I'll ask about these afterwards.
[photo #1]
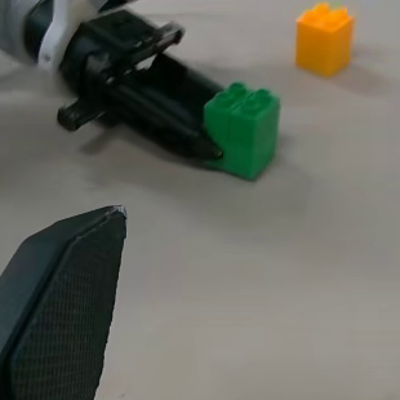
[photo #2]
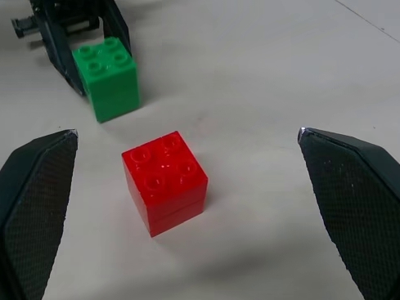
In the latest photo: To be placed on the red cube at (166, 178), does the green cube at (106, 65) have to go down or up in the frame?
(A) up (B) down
(B)
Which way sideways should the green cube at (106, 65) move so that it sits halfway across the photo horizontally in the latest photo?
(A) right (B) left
(A)
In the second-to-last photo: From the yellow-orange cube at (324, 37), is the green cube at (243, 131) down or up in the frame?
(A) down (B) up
(A)
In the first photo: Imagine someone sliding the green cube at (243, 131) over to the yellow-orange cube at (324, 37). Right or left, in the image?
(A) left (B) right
(B)
